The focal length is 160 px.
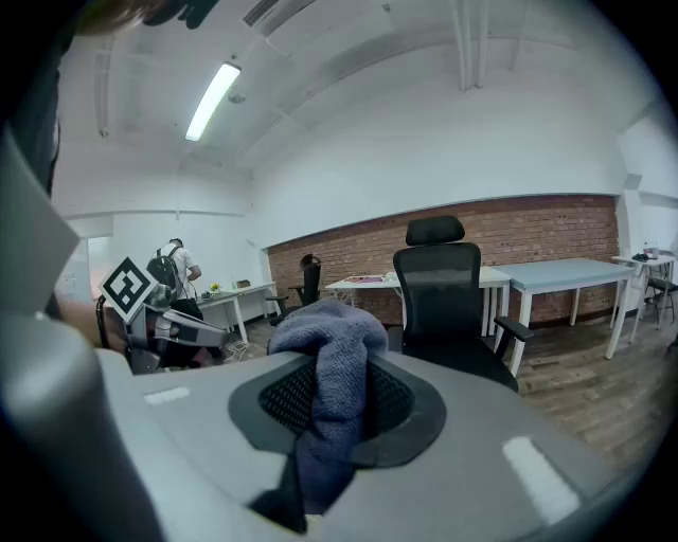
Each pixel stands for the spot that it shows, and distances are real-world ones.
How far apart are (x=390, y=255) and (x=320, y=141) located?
1.881 meters

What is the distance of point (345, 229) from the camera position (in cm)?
205.8

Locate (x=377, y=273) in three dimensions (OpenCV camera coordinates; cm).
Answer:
(41.8, 3.1, 192.2)

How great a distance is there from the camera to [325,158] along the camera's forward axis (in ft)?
6.235

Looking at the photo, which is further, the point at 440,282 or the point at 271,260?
the point at 271,260

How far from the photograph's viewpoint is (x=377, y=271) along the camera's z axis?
1.919m

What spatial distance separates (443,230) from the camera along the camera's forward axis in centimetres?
81.8

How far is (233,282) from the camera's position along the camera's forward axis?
2443 mm

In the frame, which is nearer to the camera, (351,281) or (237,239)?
(351,281)

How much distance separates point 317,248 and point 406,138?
181.8cm

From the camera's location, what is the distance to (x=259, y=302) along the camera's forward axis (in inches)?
115.34

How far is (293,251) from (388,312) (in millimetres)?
1768

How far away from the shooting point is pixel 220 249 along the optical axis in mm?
2380

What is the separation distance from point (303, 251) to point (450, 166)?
2.227m

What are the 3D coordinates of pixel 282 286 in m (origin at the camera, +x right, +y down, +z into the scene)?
(-1.158, 0.290, 2.914)

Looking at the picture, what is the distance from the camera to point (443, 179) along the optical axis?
1.299m

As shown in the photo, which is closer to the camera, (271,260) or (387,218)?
(387,218)
